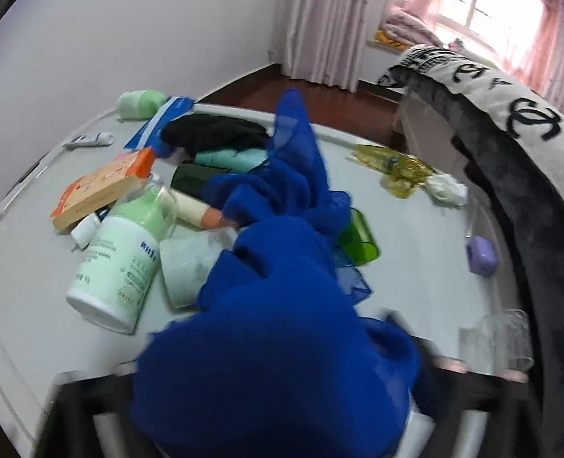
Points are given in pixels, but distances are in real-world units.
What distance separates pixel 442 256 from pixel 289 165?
153 millimetres

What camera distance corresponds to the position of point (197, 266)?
0.410ft

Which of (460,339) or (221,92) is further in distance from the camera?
(221,92)

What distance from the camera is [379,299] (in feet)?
0.505

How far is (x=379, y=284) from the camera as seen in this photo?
162 mm

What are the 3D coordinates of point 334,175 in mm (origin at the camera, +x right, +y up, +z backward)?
(51, 53, -237)

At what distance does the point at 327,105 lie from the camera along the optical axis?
138.9 cm

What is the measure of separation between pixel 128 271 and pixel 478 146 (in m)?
0.408

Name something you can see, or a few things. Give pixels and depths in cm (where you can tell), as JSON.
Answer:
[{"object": "yellow wrapper", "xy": [397, 167], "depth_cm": 23.9}, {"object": "purple case", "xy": [482, 256], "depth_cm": 16.8}, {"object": "white crumpled tissue", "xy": [447, 189], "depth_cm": 21.8}, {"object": "green cup", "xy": [359, 238], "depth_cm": 16.3}, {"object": "clear cup", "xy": [498, 338]}]

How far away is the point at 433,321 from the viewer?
0.471 ft

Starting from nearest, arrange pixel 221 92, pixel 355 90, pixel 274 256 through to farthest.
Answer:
1. pixel 274 256
2. pixel 221 92
3. pixel 355 90

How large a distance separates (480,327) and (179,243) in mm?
227

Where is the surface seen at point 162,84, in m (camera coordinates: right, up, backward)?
(-0.466, 0.574, -0.764)

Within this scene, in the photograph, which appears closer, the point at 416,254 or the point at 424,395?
the point at 424,395

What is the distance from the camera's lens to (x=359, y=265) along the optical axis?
0.171 meters

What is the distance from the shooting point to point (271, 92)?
1.455 m

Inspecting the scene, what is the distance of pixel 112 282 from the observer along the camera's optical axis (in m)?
0.104

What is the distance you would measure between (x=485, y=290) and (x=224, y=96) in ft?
4.665
